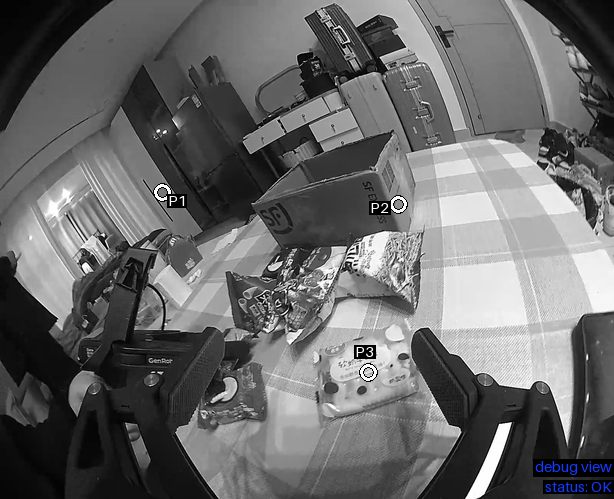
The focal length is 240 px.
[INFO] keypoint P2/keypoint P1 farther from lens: keypoint P1
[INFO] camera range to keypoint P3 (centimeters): 15.8
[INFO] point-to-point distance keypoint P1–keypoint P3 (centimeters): 346.8
